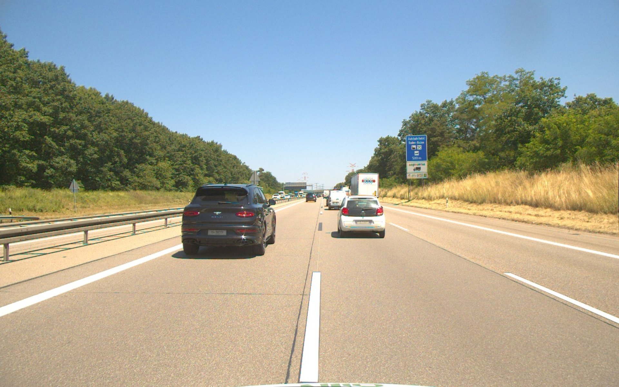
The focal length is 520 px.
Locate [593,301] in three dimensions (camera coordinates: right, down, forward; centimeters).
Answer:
(394, 149, 736)

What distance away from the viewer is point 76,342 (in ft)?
17.4

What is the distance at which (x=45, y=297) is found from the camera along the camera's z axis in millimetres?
7643

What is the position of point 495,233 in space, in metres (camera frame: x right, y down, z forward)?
(6.87, 1.55, 19.79)

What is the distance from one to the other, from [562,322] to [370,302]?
238 centimetres

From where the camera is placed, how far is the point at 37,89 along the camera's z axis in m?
74.2

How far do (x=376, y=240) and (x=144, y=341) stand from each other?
11998 mm

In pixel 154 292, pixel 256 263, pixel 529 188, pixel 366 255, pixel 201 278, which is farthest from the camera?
pixel 529 188

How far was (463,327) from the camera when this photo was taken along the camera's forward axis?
5944mm

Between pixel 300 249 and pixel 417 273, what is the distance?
4.93 metres

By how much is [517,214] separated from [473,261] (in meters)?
21.2

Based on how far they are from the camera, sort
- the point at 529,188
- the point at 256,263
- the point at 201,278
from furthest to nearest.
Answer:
1. the point at 529,188
2. the point at 256,263
3. the point at 201,278

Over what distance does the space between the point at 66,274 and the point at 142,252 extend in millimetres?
3749

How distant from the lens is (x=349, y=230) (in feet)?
55.5

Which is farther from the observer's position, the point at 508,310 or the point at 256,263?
the point at 256,263

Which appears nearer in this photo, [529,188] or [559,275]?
[559,275]

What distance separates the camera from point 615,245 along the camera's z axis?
50.3 feet

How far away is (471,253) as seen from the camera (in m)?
13.1

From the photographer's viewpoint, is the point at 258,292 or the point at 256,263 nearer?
the point at 258,292

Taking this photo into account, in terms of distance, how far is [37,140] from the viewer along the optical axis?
249 ft

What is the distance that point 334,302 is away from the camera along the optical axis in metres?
7.22

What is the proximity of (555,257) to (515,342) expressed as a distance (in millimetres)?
7804

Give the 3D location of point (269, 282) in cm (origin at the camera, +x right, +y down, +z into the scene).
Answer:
(-78, 149, 886)
